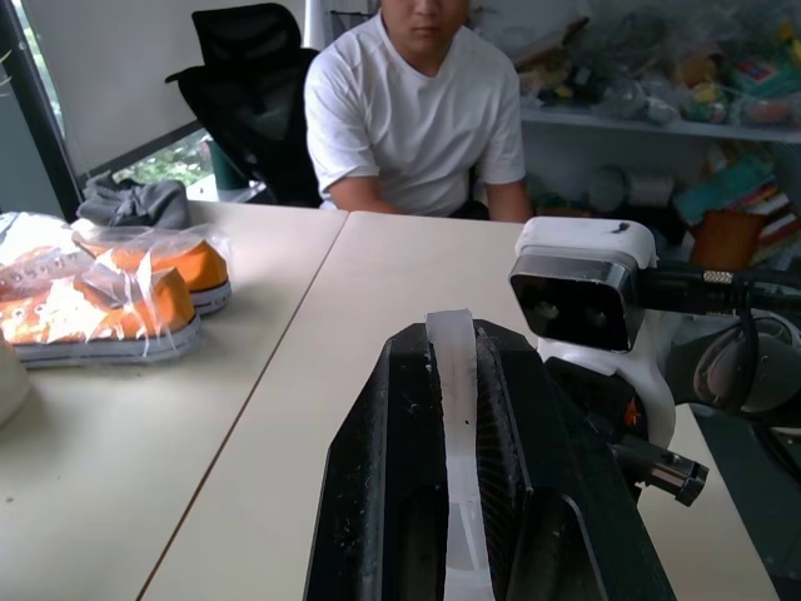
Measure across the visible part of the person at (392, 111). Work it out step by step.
Real size ~ 44.9 cm
Edge pixels: (306, 111), (520, 111)
Size in pixels = 520 - 306 = 214 px
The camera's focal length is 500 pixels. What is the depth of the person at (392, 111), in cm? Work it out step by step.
Depth = focal length * real size / size in pixels = 500 * 44.9 / 214 = 104.9 cm
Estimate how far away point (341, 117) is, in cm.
91.0
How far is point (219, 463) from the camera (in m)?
0.368
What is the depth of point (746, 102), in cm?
139.5
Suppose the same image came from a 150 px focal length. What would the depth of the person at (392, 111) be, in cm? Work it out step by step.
Depth = focal length * real size / size in pixels = 150 * 44.9 / 214 = 31.5 cm
